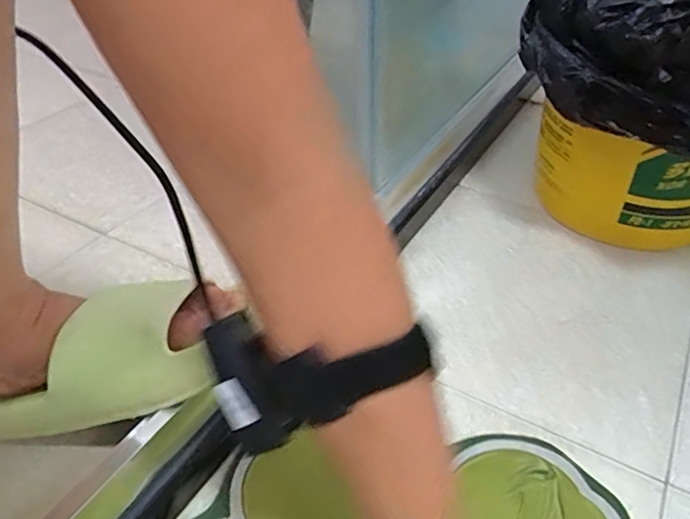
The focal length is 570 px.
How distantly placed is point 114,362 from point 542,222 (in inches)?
18.98

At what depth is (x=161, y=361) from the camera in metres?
0.395

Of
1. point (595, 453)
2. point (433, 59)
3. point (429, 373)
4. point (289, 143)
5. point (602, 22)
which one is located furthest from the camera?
point (433, 59)

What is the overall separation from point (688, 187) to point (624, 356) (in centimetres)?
19.7

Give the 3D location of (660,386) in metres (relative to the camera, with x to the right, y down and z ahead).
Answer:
(0.275, 0.110, 0.482)

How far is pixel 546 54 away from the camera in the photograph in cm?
54.9

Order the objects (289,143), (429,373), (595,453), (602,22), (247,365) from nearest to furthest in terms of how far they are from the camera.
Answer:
(289,143), (429,373), (247,365), (595,453), (602,22)

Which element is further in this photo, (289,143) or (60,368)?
(60,368)

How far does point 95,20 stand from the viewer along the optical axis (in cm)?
20.7

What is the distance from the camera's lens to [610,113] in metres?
0.507

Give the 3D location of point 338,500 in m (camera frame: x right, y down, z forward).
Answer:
(-0.004, 0.168, 0.411)

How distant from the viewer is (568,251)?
626 mm

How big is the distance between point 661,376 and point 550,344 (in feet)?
0.321

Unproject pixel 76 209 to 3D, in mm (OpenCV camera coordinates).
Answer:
(-306, -59, 689)

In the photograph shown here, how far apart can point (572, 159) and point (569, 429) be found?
30.5 cm

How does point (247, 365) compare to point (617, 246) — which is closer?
point (247, 365)

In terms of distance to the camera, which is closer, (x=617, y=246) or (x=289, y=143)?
(x=289, y=143)

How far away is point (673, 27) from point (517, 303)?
281 mm

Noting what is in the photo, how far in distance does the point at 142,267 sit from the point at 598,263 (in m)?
0.490

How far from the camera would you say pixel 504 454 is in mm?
438

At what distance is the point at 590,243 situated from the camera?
63.7cm

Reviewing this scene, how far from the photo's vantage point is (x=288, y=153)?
0.233m

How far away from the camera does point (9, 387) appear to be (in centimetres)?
45.5
